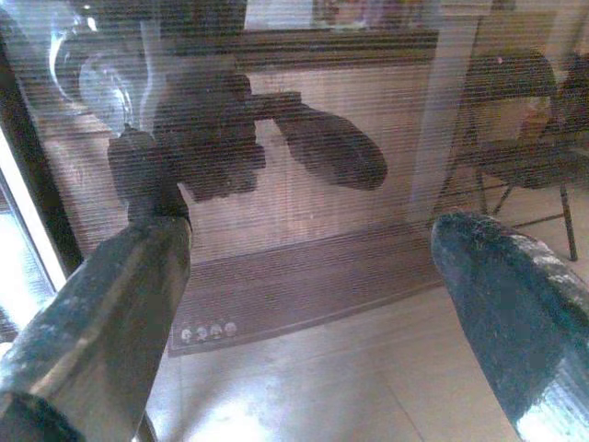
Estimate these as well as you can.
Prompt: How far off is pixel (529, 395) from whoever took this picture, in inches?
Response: roughly 3 in

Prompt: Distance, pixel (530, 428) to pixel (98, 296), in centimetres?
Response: roughly 8 cm

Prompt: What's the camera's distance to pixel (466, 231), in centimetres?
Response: roughly 9 cm

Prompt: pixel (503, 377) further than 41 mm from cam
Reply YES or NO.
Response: YES

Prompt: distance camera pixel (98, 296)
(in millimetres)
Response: roughly 60 mm

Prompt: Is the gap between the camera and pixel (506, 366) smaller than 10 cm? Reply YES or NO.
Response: YES

